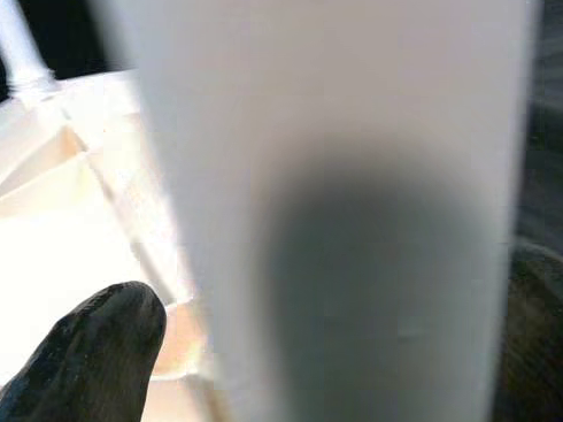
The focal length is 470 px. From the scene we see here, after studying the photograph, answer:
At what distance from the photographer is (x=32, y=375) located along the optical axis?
6.0cm

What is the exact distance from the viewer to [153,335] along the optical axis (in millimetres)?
94

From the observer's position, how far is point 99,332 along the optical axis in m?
0.07

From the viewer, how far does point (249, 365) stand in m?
0.06

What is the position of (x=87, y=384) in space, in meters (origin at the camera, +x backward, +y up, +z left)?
(-0.064, -0.025, 0.028)

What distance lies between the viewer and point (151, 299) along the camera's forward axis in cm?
9.5

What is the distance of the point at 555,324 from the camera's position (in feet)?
0.22

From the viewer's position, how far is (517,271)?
71 mm

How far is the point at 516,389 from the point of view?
0.07m

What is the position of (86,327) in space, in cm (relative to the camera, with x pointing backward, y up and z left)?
(-7.0, -1.8, 3.0)

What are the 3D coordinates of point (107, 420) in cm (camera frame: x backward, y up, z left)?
(-7.0, -3.2, 2.7)

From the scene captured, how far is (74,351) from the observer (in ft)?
0.21
